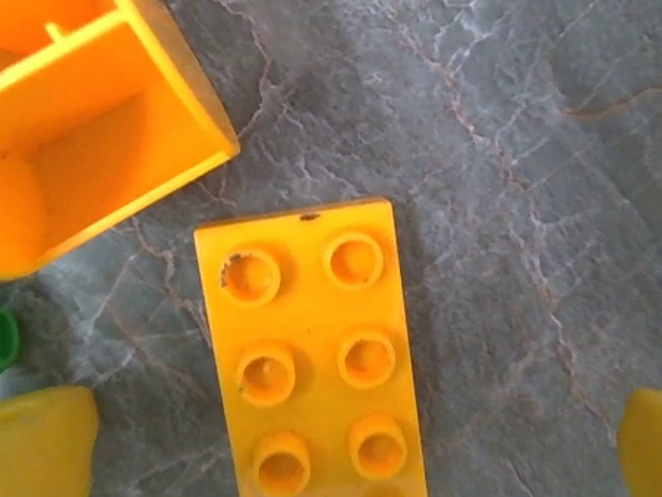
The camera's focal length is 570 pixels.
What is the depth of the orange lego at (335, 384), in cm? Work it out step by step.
Physical size ≈ 3.1 cm
Endpoints: (223, 401), (410, 374)
Size in pixels = √((410 − 223)² + (401 − 374)²) = 189 px
Depth = focal length × physical size ÷ size in pixels = 570 × 3.1 ÷ 189 = 9.3 cm
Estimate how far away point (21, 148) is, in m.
0.079
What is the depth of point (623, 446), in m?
0.094
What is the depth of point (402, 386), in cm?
9.5
